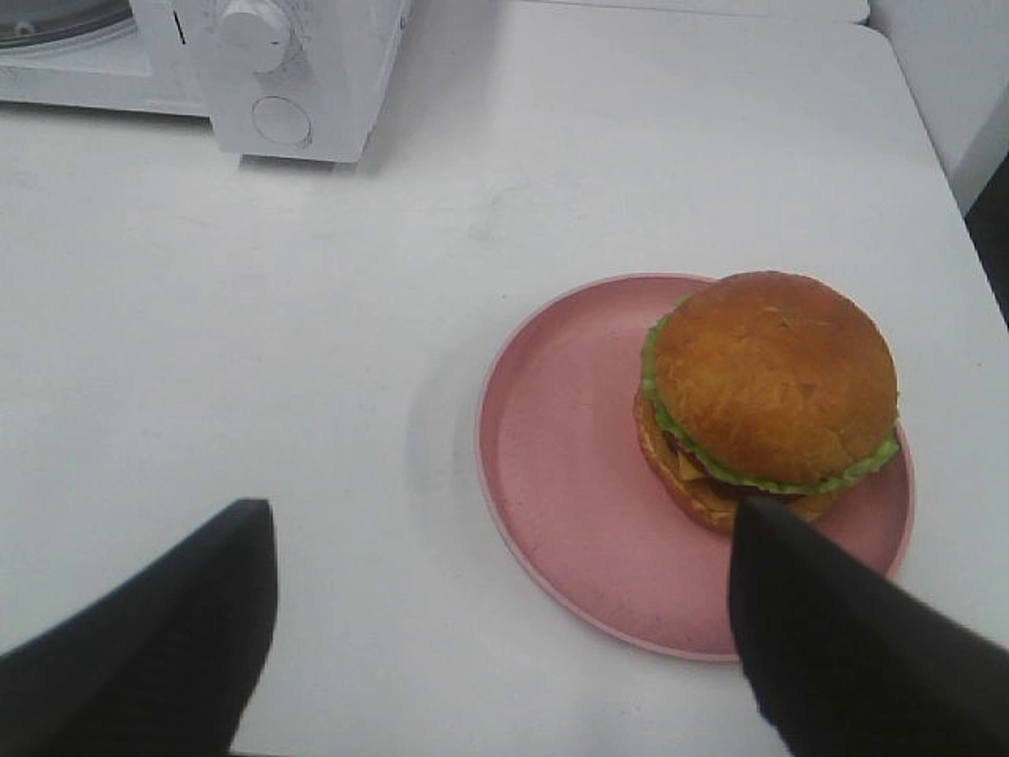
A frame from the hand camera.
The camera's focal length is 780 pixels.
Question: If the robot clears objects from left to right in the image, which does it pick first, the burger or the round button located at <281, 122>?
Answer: the round button

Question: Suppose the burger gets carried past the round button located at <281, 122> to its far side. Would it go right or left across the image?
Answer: left

